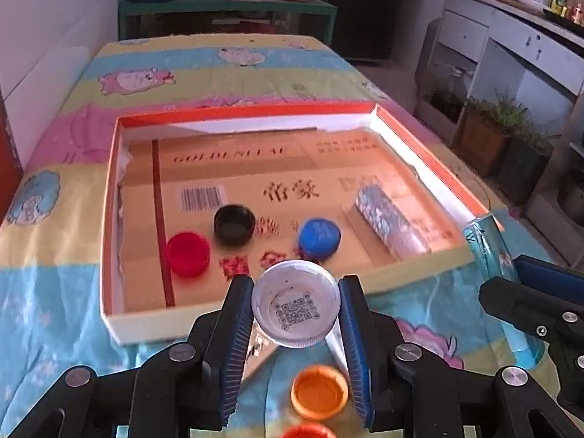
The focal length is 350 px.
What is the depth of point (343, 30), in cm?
224.0
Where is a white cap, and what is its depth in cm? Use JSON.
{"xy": [296, 311], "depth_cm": 11.5}
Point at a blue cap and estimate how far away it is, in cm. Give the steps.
Position in the image: (318, 238)
Opposite edges: (298, 235), (339, 245)
Span in pixels = sqrt((339 - 298)^2 + (245 - 235)^2) = 42 px
True span ≈ 3.1 cm
Distance from the camera = focal length * true span / span in pixels = 350 * 3.1 / 42 = 25.8 cm
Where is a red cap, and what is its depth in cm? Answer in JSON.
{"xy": [187, 254], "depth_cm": 22.6}
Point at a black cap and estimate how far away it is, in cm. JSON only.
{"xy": [235, 223], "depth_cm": 25.3}
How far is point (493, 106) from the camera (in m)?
1.384
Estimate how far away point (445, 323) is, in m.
0.220
